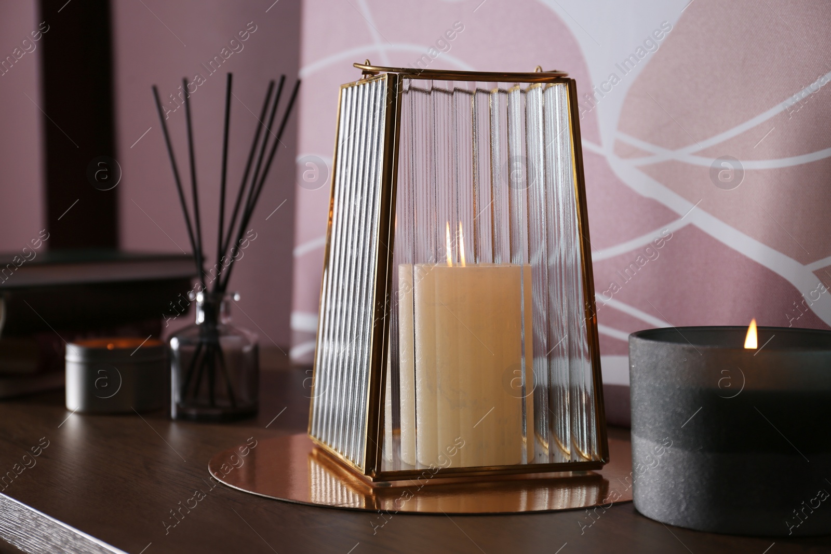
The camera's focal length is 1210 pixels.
depth from camera for the reed diffuser at pixel (213, 335)
In mm, please. approx. 877mm
If you stretched a string from the glass diffuser bottle at pixel (214, 364) straight to the black reed stick at pixel (224, 174), how long would it be, in mm? approx. 136mm
What's the distance between the glass lantern candle holder at pixel (459, 280) and the reed diffuser at pixel (213, 335), in mm? approx. 279mm
Is it the case that the white pillar candle at pixel (465, 363) is closer to the camera than the glass diffuser bottle at pixel (214, 364)? Reply YES or NO. YES
Which is more close to camera, the black reed stick at pixel (224, 174) or the round gold tray at pixel (430, 497)? the round gold tray
